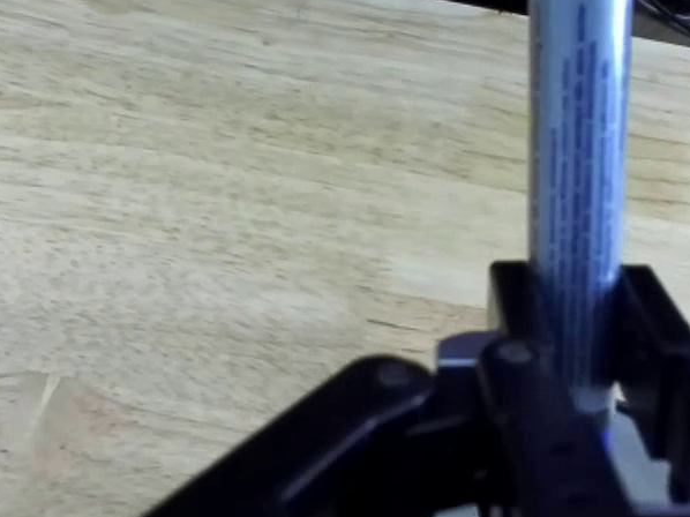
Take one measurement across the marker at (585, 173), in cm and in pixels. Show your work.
True span ≈ 1.7 cm
Opposite edges: (530, 173), (623, 173)
Span in pixels = 623 − 530 = 93 px
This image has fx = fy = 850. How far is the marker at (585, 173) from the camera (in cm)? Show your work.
Depth = focal length × true span / span in pixels = 850 × 1.7 / 93 = 15.5 cm
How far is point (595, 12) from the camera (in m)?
0.146
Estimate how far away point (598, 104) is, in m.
0.150
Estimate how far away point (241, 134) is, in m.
0.327
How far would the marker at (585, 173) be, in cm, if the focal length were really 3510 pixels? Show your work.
Depth = focal length × true span / span in pixels = 3510 × 1.7 / 93 = 64.2 cm
